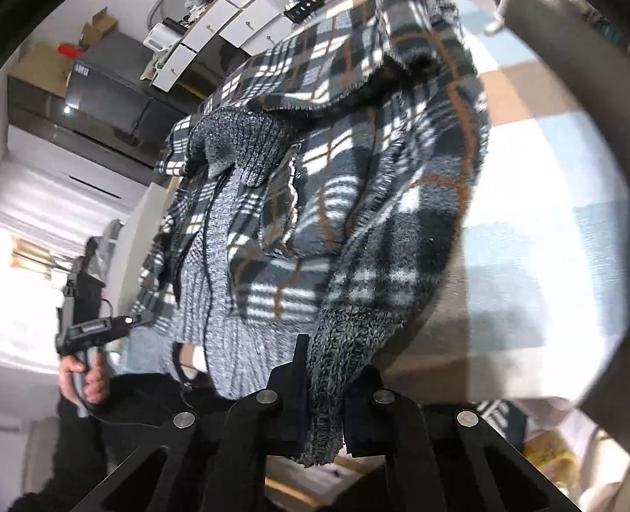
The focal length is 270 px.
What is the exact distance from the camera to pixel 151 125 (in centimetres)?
161.3

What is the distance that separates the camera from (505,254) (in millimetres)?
123

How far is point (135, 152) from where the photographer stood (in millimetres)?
1886

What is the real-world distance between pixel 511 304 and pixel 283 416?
12.3 cm

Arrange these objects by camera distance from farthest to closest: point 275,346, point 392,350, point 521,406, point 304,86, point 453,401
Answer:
point 304,86 → point 275,346 → point 392,350 → point 453,401 → point 521,406

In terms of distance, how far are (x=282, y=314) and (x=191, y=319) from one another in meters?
0.164

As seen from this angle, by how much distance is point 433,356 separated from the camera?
133 millimetres

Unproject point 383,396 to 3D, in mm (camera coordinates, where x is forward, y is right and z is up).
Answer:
(78, 22, -46)

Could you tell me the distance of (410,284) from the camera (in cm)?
12.1

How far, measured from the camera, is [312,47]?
0.275 metres

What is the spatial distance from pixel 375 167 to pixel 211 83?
2.118 m

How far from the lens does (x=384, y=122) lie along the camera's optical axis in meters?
0.196

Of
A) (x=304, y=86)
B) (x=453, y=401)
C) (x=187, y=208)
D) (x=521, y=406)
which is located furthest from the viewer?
(x=187, y=208)

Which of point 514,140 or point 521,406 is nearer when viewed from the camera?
point 521,406

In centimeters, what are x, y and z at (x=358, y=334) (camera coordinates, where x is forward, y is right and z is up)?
(10.5, 1.7, -3.2)

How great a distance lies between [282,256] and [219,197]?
0.148 meters

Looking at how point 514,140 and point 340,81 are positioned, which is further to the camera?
point 340,81

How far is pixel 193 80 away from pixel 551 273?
84.49 inches

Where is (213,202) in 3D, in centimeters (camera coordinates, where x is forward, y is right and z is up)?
(30.5, -12.2, 6.4)

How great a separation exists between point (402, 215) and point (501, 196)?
0.069 m

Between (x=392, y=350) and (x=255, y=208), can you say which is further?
(x=255, y=208)

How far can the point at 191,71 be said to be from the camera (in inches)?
58.96

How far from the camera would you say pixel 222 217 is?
0.942ft
